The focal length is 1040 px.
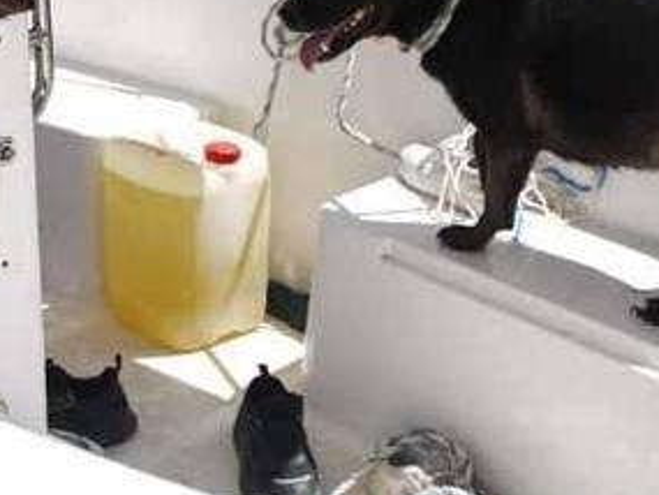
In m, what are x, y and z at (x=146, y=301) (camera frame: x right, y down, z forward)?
(-0.51, 0.15, 2.87)

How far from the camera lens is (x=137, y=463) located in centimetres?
244

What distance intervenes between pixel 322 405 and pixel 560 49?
1039 millimetres

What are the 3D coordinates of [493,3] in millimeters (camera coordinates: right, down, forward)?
(354, -532, 2277)

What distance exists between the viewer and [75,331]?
9.76ft

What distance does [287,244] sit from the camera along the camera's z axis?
3245 mm

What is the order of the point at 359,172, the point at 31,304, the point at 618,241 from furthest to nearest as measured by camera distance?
the point at 359,172, the point at 618,241, the point at 31,304

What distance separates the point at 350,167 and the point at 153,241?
0.65 metres

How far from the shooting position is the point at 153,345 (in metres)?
2.92

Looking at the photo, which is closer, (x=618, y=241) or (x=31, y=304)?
(x=31, y=304)

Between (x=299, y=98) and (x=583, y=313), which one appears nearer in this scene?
(x=583, y=313)

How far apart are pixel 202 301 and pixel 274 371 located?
0.27 meters

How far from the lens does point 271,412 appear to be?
2.38 meters

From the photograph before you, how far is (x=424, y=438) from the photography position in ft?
7.74

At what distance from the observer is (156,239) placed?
9.14 feet

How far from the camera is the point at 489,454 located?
2342 mm

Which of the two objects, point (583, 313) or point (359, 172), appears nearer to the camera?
point (583, 313)

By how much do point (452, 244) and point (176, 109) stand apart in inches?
42.0

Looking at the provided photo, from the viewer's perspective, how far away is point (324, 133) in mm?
3098

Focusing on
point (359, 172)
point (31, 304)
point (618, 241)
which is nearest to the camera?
point (31, 304)

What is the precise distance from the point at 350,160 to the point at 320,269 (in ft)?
2.01

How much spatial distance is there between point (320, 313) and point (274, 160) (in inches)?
30.3

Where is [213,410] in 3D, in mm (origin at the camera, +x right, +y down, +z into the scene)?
(-299, 412, 2676)
